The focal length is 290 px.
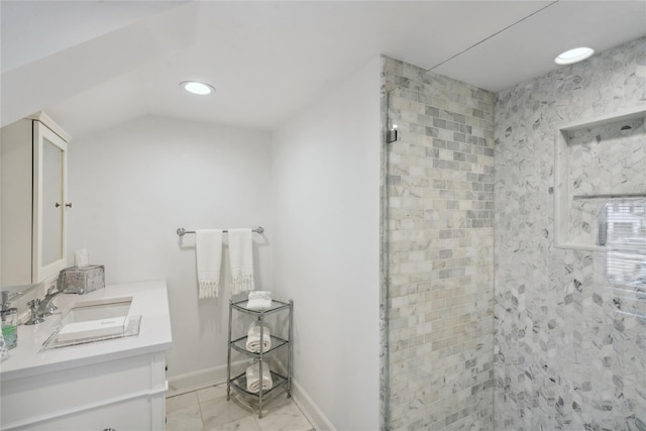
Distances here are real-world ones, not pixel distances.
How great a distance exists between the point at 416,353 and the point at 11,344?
66.4 inches

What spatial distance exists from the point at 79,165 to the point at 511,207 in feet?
8.79

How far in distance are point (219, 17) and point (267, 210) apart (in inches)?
67.7

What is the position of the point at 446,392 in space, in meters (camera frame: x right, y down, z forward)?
(0.62, 0.89, 1.46)

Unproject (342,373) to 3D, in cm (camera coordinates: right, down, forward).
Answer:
(11, 91, 167)

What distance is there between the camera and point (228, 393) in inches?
87.0

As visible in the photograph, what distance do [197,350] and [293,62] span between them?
7.41 feet

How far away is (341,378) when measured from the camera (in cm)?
167

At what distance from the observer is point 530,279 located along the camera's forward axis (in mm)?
1357

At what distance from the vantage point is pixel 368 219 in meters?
1.44

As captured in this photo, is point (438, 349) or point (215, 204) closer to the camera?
point (438, 349)

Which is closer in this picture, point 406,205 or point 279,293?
point 406,205

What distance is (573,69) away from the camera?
1.10 metres

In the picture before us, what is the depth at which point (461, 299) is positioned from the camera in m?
1.49

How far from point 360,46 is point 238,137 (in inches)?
59.7

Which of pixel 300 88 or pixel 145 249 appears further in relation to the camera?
pixel 145 249

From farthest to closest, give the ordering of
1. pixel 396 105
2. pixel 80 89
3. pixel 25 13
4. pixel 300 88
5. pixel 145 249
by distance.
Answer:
pixel 145 249 > pixel 300 88 > pixel 396 105 > pixel 80 89 > pixel 25 13

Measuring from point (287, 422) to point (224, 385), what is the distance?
0.72 metres

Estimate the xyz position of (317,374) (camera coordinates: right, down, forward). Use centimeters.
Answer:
(-4, 106, 193)

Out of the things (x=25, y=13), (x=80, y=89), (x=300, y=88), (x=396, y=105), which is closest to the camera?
(x=25, y=13)

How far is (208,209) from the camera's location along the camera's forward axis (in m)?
2.41

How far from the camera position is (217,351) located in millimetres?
2441

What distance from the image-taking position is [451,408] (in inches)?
57.9
